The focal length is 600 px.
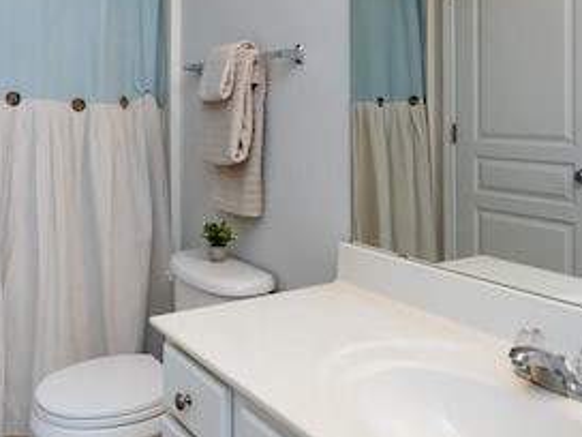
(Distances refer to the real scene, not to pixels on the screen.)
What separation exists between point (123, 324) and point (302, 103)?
114 centimetres

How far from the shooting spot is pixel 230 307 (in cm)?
135

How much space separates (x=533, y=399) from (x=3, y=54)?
1.79m

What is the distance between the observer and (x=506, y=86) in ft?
4.05

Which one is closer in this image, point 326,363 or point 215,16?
point 326,363

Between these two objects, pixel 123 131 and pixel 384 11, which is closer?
pixel 384 11

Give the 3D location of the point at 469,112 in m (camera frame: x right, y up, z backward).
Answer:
(0.37, 0.23, -1.31)

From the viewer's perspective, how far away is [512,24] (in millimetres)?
1198

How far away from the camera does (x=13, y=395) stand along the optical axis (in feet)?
6.85

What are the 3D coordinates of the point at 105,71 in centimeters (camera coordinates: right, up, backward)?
(-69, 54, -212)

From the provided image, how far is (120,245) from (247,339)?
1.20 m

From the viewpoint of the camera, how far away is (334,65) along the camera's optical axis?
154 centimetres

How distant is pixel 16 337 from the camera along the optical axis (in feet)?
6.79

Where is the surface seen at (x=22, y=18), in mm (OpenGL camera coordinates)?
(-932, 687, -1907)

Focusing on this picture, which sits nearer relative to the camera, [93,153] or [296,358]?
[296,358]

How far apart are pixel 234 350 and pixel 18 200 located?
123 centimetres

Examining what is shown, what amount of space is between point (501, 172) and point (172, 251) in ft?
4.69

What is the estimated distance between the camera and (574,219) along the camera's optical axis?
1150 millimetres

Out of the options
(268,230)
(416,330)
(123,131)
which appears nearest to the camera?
(416,330)

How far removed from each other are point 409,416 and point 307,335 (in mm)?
226

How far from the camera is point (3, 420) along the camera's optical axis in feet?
6.77

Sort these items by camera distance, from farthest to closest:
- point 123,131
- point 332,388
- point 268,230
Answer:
point 123,131 > point 268,230 > point 332,388

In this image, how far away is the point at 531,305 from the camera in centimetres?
117
